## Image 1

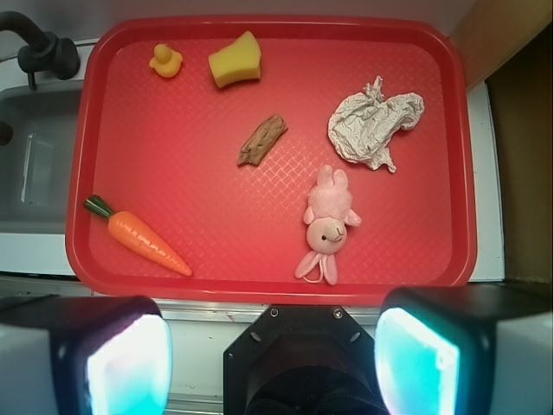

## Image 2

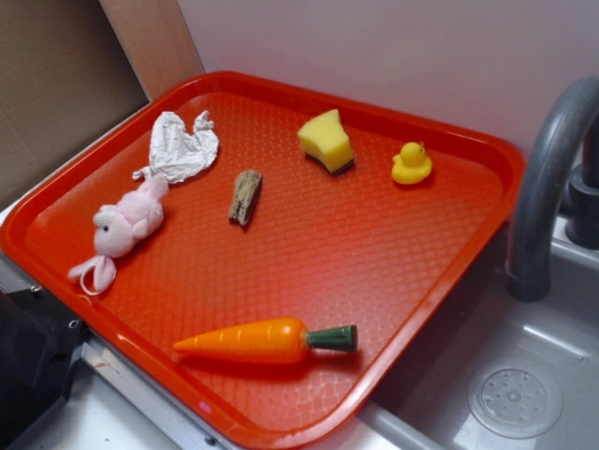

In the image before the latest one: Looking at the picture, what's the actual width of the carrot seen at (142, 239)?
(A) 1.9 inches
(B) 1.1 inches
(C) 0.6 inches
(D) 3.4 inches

B

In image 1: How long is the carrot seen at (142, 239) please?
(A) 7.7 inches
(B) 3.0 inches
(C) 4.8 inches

C

